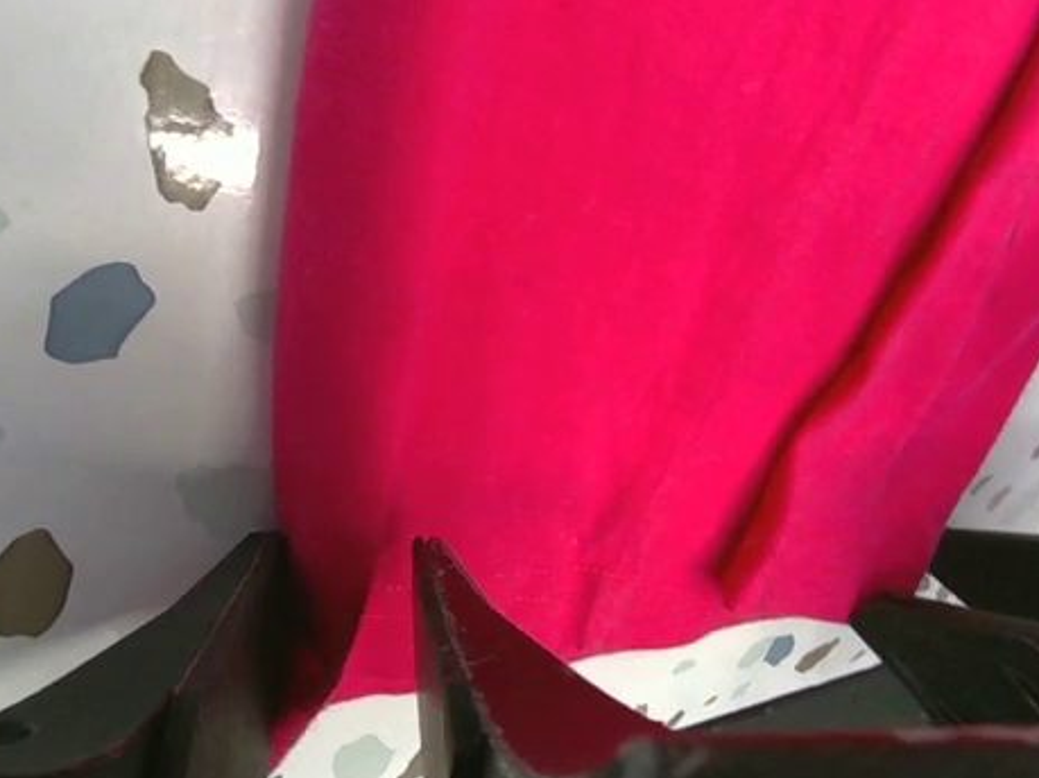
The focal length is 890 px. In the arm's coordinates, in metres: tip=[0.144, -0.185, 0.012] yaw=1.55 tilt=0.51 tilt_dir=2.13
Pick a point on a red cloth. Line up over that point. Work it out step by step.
Red cloth: at (691, 243)
Going straight down, the gripper lands at: (344, 548)
Offset right in the picture ≈ 0.069 m
Offset up in the picture ≈ 0.041 m
Picture right, in the arm's axes = (cos(yaw), sin(yaw)) = (cos(1.55), sin(1.55)) = (0.021, 1.000)
Picture up, in the arm's axes = (-sin(yaw), cos(yaw)) = (-1.000, 0.021)
Move = offset right · picture right + offset up · picture up = 0.069 · (0.021, 1.000) + 0.041 · (-1.000, 0.021) = (-0.040, 0.070) m
Target = tip + move = (0.144, -0.185) + (-0.040, 0.070) = (0.104, -0.115) m
Distance to move = √((-0.040)² + 0.070²) = 0.081 m
Already lined up (within 0.02 m)? 0.081 ≥ 0.02, so no
